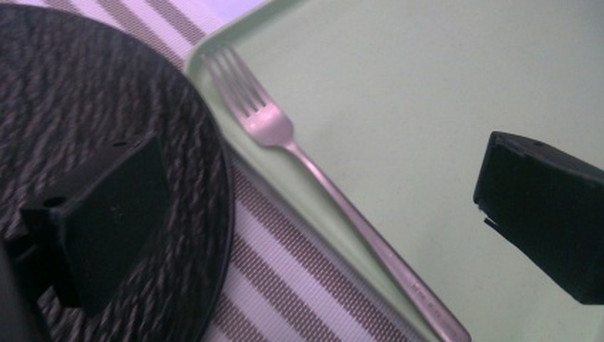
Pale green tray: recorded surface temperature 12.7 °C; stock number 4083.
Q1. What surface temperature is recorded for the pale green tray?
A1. 12.7 °C

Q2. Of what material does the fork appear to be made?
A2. The fork appears to be made of metal.

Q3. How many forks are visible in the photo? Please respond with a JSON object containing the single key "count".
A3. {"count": 1}

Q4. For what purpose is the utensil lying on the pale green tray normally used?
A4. Eating food

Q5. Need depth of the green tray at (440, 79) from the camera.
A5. 20.3 centimetres

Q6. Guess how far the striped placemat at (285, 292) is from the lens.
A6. 14.5 centimetres

